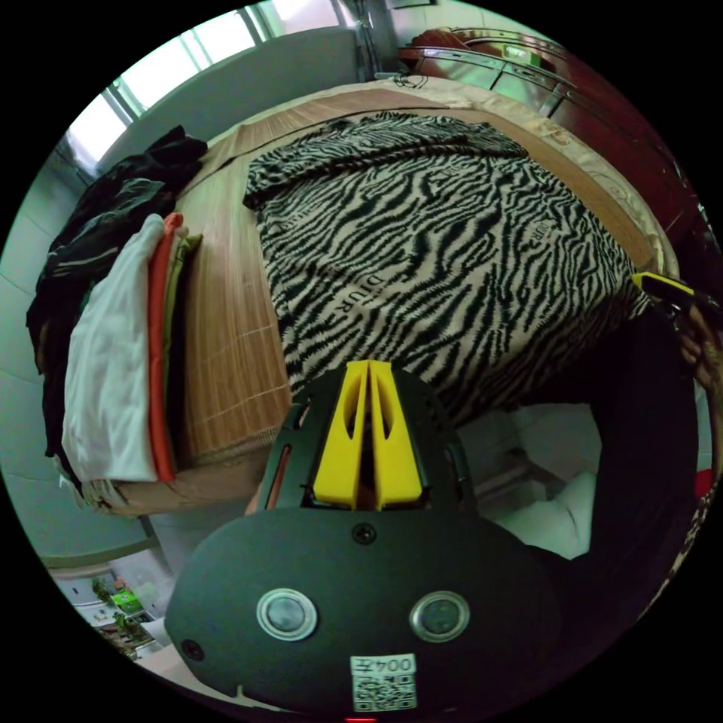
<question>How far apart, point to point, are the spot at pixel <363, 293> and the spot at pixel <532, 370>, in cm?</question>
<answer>22.7 centimetres</answer>
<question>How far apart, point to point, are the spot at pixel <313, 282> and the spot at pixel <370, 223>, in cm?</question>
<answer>11.8 centimetres</answer>
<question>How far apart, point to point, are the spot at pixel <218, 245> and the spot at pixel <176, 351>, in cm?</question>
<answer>20.7 centimetres</answer>
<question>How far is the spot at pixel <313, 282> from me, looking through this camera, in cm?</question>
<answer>24.5 centimetres</answer>
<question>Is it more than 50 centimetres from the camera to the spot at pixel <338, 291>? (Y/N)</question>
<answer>N</answer>
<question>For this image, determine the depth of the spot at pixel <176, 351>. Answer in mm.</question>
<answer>254 millimetres</answer>
